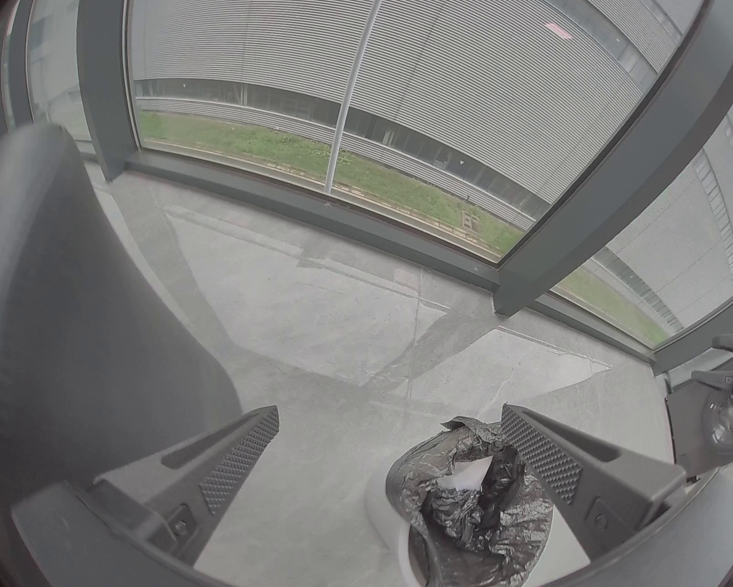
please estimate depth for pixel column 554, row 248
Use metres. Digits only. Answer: 0.48
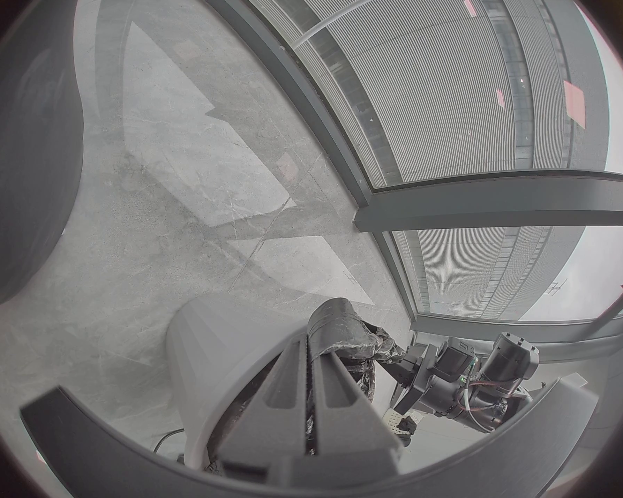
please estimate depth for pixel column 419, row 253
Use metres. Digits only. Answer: 0.92
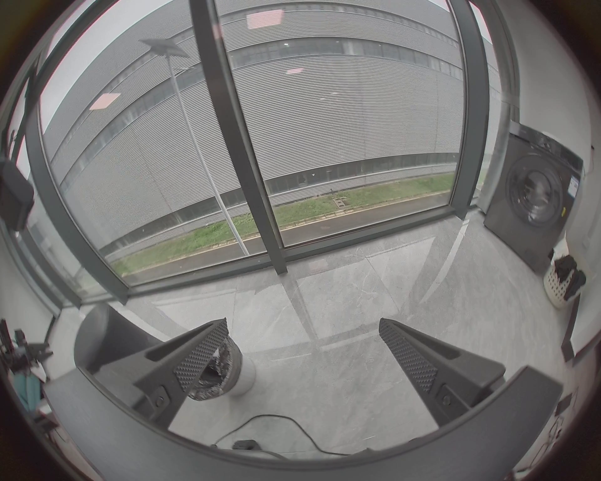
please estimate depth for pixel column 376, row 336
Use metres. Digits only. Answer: 0.57
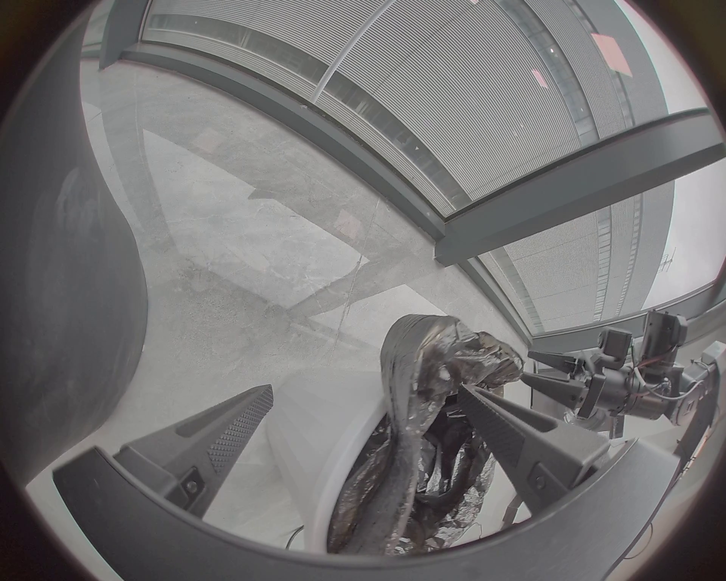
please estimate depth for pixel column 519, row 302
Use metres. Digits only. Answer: 0.94
